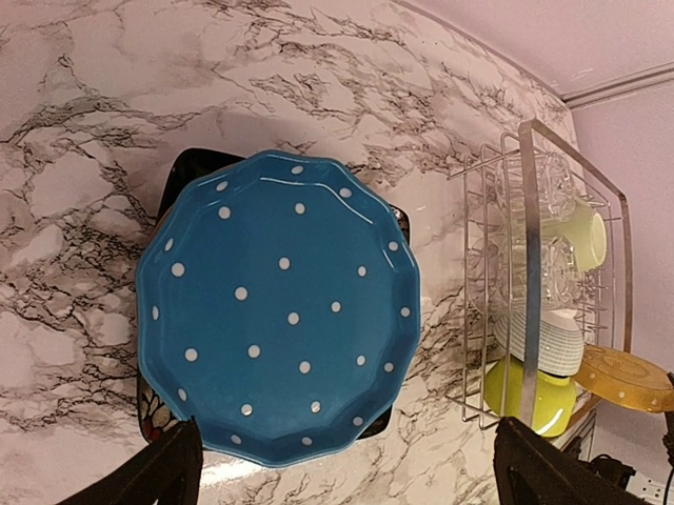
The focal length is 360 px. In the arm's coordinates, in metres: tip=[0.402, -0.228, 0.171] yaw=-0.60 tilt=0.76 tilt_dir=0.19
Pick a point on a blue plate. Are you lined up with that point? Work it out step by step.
Blue plate: pixel (277, 278)
Going straight down, the gripper lands at: (232, 368)
Gap right in the image ~ 0.031 m
Gap up in the image ~ 0.054 m
Image right, in the arm's axes = (cos(yaw), sin(yaw)) = (cos(-0.60), sin(-0.60)) = (0.825, -0.565)
Image up, in the arm's axes = (-sin(yaw), cos(yaw)) = (0.565, 0.825)
Move = gap right * image right + gap up * image up = 0.031 * (0.825, -0.565) + 0.054 * (0.565, 0.825) = (0.056, 0.027) m
Goal = tip + move = (0.402, -0.228) + (0.056, 0.027) = (0.458, -0.201) m
Distance to move = sqrt(0.056**2 + 0.027**2) = 0.062 m
Lined up (within 0.02 m)? 0.062 >= 0.02, so no
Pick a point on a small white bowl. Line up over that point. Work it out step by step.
Small white bowl: pixel (560, 344)
Going straight down, the gripper lands at: (232, 368)
Gap right in the image ~ 0.287 m
Gap up in the image ~ -0.014 m (measured parallel to the ground, though from here the point appears above the landing spot)
Image right, in the arm's axes = (cos(yaw), sin(yaw)) = (cos(-0.60), sin(-0.60)) = (0.825, -0.565)
Image up, in the arm's axes = (-sin(yaw), cos(yaw)) = (0.565, 0.825)
Move = gap right * image right + gap up * image up = 0.287 * (0.825, -0.565) + (-0.014) * (0.565, 0.825) = (0.229, -0.174) m
Goal = tip + move = (0.402, -0.228) + (0.229, -0.174) = (0.631, -0.402) m
Distance to move = sqrt(0.229**2 + (-0.174)**2) = 0.288 m
Already lined up (within 0.02 m)? 0.288 >= 0.02, so no
